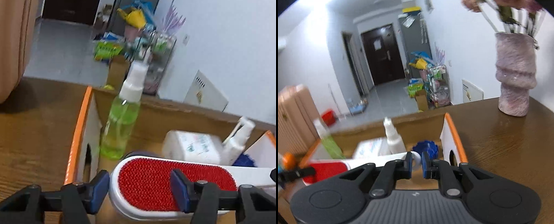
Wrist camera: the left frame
Estimate how far from the lens the open cardboard box seen at column 78, row 133 is.
18.2 centimetres.

Tell me: the white spray bottle seen at column 238, row 138 or the lint brush seen at column 217, row 173, which is nearer the camera?
The lint brush.

Where along the depth axis is the green spray bottle seen at column 120, row 122, counting from the camera?
23.0 centimetres.

depth from camera for the spot at column 127, row 59
219.5 centimetres.

How far is the white pack seen at column 191, row 144 from me, looking through this camera?
26.9 centimetres.

Tell me which of the spot at column 60, row 48 and the spot at column 202, row 129 is more distant from the lens.
The spot at column 60, row 48.

The open cardboard box seen at column 78, row 133 to the lint brush seen at column 217, row 173, how far?
13.3 centimetres.

How far away does the spot at column 207, row 126 sit from the point where this was shot?
31.3 centimetres.

